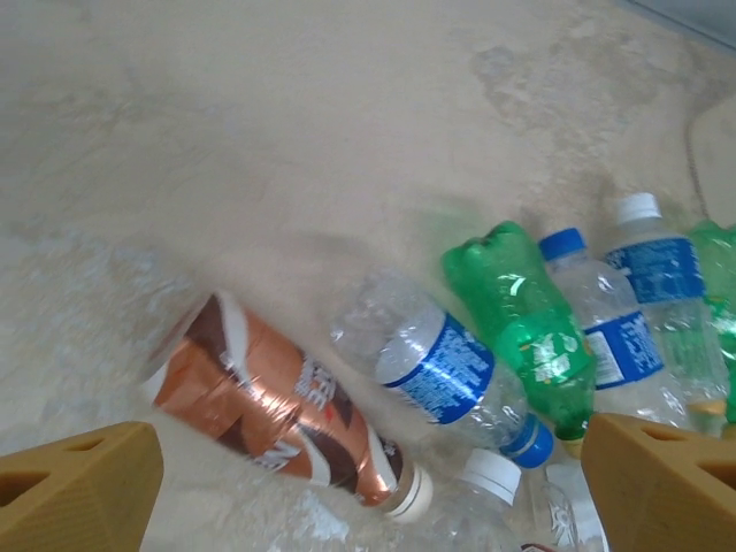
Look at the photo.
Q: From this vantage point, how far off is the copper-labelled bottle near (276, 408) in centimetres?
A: around 19.6 centimeters
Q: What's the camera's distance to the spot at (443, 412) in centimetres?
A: around 24.5 centimeters
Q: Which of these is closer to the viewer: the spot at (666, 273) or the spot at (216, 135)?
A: the spot at (216, 135)
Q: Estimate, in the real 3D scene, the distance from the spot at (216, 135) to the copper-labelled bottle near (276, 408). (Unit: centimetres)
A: around 17.5 centimeters
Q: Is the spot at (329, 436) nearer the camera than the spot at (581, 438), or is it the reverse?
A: the spot at (329, 436)
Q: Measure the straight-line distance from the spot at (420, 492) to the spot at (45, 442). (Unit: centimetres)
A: around 18.7 centimeters
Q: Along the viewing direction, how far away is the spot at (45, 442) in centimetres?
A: around 20.9 centimeters
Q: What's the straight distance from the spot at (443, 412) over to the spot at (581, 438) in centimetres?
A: around 10.7 centimeters
